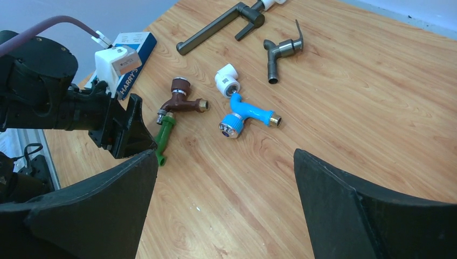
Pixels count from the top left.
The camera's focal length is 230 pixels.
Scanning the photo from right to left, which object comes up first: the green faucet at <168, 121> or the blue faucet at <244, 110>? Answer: The blue faucet.
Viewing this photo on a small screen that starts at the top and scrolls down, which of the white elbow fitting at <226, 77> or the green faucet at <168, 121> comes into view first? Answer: The white elbow fitting.
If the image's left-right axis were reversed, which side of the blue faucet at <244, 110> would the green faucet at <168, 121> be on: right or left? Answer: Right.
